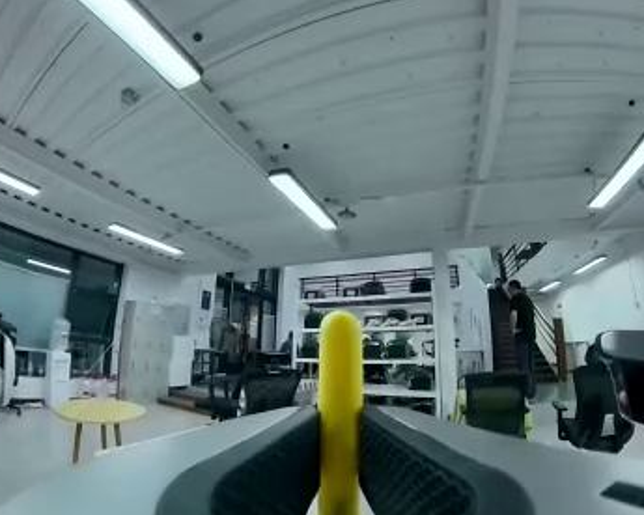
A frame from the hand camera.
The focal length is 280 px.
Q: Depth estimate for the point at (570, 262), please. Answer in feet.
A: 15.7ft
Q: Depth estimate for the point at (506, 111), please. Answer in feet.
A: 6.1ft
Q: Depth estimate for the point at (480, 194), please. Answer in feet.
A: 9.3ft
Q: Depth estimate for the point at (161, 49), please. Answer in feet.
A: 3.7ft
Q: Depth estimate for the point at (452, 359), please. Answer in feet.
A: 11.2ft
